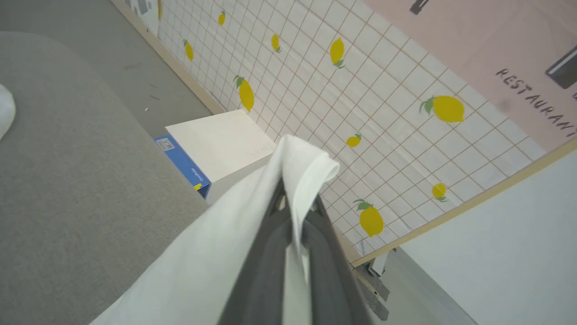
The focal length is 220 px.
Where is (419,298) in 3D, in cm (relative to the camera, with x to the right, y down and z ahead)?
(51.4, 53.1, 84.0)

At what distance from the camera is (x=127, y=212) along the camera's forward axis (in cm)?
24.6

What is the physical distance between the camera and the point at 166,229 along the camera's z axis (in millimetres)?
254

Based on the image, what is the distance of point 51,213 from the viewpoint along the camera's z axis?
20.8 centimetres

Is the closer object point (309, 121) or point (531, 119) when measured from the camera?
point (531, 119)

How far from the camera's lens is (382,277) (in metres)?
0.83

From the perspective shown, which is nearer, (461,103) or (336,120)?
(461,103)

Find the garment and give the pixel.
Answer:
(298,166)

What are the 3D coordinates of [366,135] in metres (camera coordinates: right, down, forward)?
(0.211, -0.070, 0.591)

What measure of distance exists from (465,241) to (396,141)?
45.0 cm

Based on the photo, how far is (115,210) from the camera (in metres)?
0.24

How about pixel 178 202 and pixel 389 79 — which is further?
pixel 389 79

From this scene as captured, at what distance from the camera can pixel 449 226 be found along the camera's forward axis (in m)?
0.70

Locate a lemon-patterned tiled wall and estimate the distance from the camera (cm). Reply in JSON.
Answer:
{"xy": [342, 81], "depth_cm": 57.8}

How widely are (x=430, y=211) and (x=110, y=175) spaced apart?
659mm

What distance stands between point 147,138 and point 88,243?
0.595 feet

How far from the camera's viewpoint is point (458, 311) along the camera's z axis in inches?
30.91

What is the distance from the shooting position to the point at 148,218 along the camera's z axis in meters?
0.25

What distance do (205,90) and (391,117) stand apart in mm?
740
